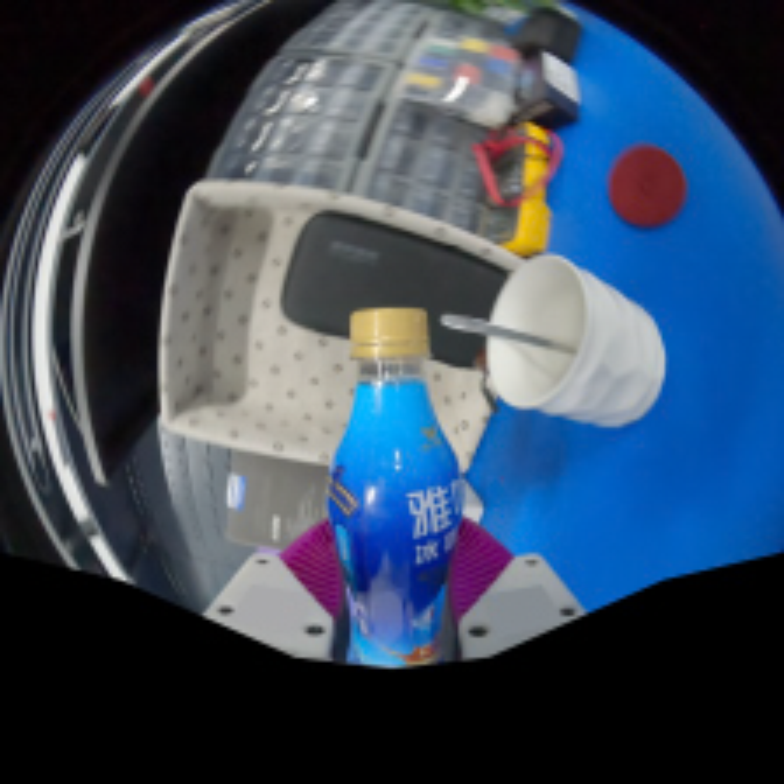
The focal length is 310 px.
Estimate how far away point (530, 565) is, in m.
0.085
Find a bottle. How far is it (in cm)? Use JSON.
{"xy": [397, 484], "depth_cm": 9.2}
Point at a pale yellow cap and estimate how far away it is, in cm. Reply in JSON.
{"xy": [386, 334], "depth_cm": 9.8}
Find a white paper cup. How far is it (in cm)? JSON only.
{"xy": [617, 372], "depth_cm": 11.6}
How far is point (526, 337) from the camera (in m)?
0.169
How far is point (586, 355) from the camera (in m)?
0.109
